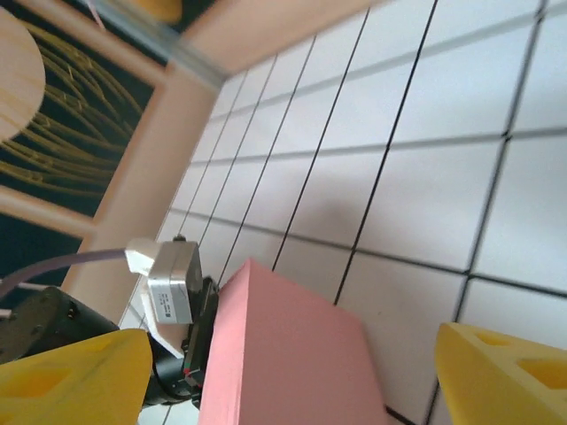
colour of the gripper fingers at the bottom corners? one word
yellow
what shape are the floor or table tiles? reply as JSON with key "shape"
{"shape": "rectangular"}
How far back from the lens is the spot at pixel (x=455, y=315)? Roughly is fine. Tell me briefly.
Depth: 221 millimeters.
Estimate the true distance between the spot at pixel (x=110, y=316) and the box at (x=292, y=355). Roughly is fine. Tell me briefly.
664 millimeters or so.
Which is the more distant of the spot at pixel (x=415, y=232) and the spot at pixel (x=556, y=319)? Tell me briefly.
the spot at pixel (x=415, y=232)
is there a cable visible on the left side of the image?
yes, there's one
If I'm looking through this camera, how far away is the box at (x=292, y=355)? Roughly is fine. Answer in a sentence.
The box at (x=292, y=355) sits about 189 millimeters away.
